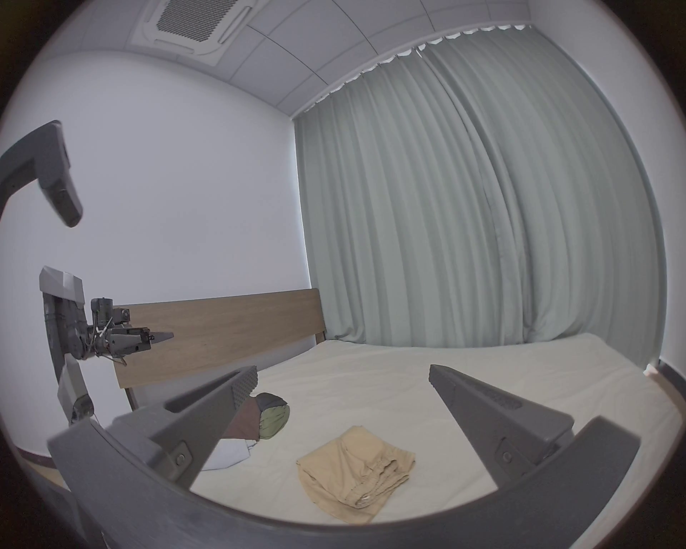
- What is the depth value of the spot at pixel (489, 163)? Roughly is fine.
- around 0.8 m
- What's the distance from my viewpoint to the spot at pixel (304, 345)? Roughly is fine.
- around 1.4 m
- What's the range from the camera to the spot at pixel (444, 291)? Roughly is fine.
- around 1.1 m
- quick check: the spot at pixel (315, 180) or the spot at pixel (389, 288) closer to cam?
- the spot at pixel (389, 288)
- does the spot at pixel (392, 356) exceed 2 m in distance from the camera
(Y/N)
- N
